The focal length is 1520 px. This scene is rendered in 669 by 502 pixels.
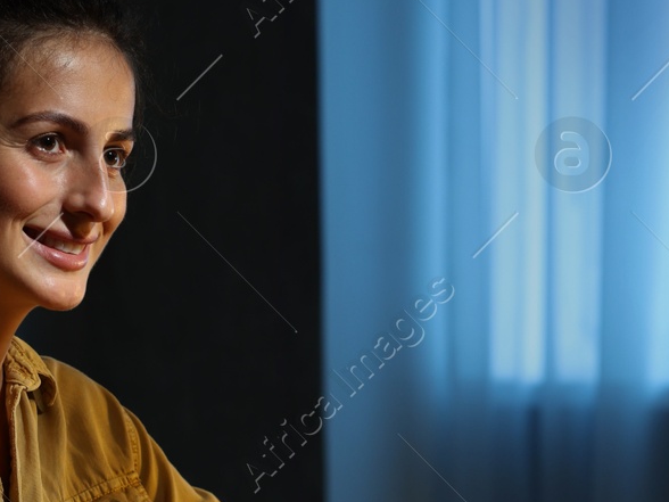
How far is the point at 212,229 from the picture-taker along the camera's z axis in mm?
3461

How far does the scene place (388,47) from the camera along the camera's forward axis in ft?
10.4

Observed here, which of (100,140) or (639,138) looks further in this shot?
(639,138)

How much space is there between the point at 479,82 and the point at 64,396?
180 centimetres

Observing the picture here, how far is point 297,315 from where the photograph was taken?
3.36m

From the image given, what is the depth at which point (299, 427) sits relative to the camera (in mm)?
3327

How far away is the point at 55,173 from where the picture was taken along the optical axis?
1313mm

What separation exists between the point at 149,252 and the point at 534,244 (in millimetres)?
982

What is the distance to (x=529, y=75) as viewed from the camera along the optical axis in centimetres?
303

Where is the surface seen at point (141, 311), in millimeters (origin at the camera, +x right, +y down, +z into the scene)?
(-450, 142, 3548)

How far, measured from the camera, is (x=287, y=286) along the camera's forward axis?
3.37 meters

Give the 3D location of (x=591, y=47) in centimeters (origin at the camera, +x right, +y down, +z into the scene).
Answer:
(50, -39, 298)

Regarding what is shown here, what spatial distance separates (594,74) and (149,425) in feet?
4.31

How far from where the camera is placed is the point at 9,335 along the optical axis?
1339 millimetres

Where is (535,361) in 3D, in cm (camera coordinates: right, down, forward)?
(40, 22, 302)

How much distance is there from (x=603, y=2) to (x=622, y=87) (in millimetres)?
173

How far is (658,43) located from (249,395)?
1182mm

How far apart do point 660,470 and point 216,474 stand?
1.06m

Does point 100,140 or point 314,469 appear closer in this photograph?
point 100,140

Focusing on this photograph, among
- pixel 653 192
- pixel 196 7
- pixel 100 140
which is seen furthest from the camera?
pixel 196 7

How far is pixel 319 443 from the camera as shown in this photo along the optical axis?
10.8 ft

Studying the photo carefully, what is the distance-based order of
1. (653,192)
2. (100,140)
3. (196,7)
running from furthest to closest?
(196,7), (653,192), (100,140)
